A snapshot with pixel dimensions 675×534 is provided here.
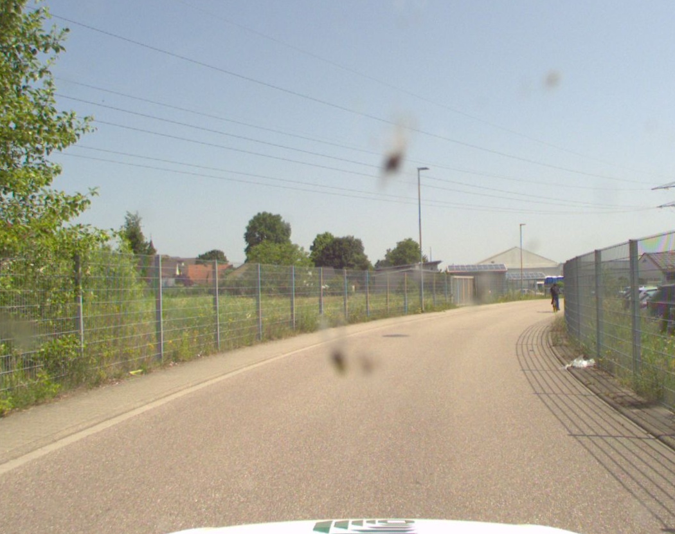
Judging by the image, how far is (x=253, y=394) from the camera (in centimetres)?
890

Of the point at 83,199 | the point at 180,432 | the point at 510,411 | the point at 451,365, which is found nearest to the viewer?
the point at 180,432

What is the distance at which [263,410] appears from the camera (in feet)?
24.9

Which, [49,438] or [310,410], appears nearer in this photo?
[49,438]

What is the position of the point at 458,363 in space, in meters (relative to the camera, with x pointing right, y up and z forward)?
(2.38, -1.85, 12.01)

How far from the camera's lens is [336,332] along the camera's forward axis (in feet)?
63.4

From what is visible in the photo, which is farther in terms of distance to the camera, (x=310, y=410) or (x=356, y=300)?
(x=356, y=300)

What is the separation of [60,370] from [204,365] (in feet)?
9.42

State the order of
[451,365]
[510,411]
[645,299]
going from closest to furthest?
1. [510,411]
2. [645,299]
3. [451,365]

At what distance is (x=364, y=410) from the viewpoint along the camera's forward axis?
7.48 metres

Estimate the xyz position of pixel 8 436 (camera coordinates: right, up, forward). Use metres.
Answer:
(-3.32, -1.70, 6.37)

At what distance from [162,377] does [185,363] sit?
6.54 ft

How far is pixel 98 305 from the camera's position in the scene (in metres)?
11.5

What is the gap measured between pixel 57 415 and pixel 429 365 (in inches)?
261

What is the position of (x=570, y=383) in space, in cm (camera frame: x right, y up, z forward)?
(359, -176, 941)

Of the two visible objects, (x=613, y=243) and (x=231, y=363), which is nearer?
(x=613, y=243)

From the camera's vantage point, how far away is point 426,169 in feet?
108

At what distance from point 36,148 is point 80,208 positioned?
1.05 m

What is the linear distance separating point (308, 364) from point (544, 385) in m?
4.63

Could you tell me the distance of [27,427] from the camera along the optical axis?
21.8 ft

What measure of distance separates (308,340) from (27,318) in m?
9.03

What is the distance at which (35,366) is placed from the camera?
27.7ft

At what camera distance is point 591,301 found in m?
11.7
